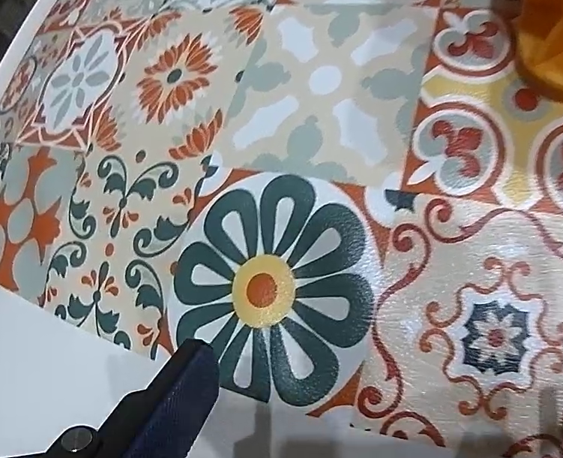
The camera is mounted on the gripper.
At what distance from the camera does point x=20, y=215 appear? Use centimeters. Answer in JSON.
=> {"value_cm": 26.6}
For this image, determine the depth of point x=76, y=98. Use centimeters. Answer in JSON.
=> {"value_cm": 27.8}
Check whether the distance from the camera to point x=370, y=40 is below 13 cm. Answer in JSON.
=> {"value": false}
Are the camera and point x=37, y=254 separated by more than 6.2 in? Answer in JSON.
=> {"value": true}
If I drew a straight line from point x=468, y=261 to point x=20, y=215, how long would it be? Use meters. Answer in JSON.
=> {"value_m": 0.264}
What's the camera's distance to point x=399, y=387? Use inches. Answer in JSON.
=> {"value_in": 6.1}
